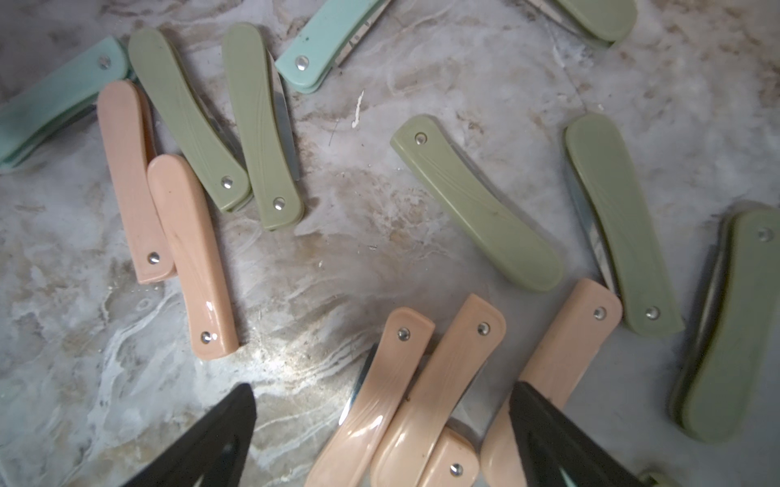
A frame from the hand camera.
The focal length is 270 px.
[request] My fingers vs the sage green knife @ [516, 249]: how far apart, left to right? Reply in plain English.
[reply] For the fingers to line up with the sage green knife @ [516, 249], the hand should shift 5.9 cm right.
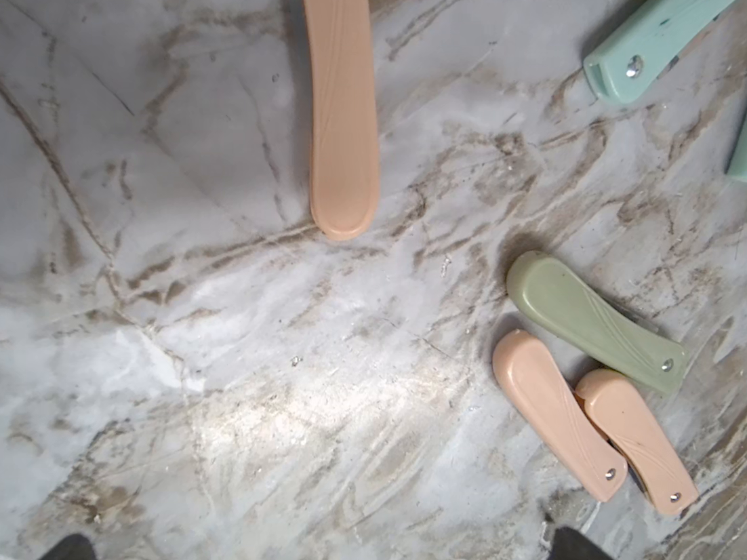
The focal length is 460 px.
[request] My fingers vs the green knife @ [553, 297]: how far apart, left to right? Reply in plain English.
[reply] For the fingers to line up with the green knife @ [553, 297], the hand should shift 8.7 cm right.
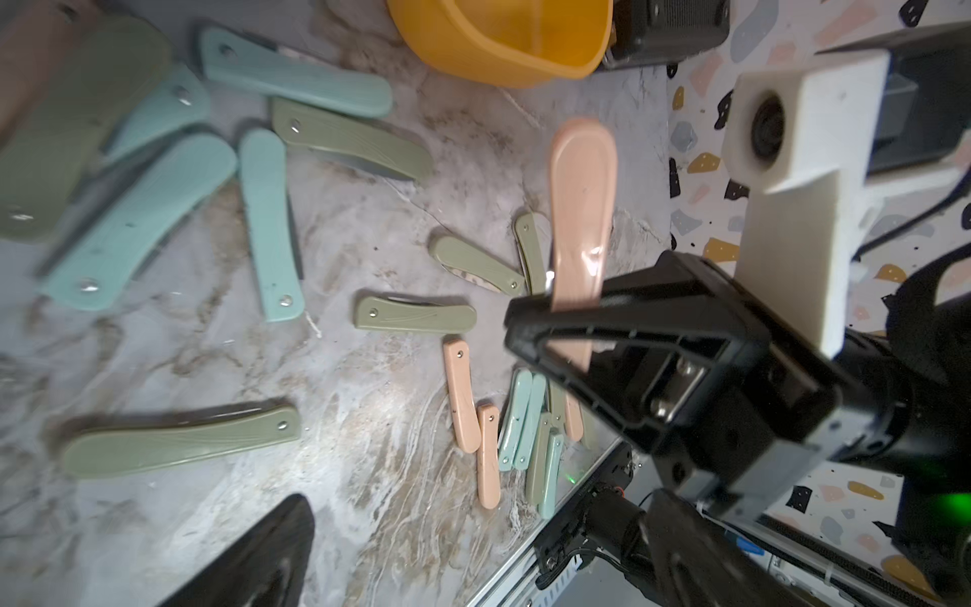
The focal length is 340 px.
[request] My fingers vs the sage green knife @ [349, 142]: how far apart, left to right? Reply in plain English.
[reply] For the fingers to line up with the sage green knife @ [349, 142], the hand should shift 7.9 cm left.
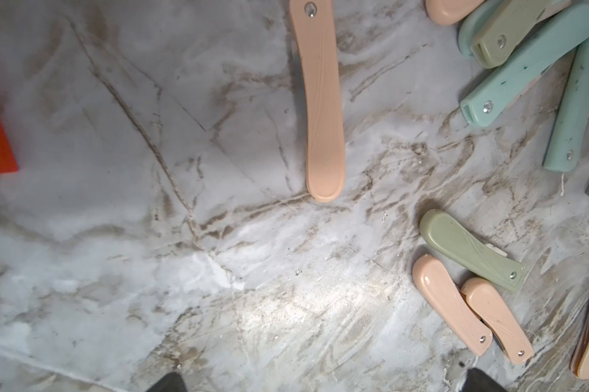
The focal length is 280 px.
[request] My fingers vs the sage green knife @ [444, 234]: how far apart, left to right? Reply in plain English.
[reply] For the fingers to line up with the sage green knife @ [444, 234], the hand should shift 7.8 cm right.
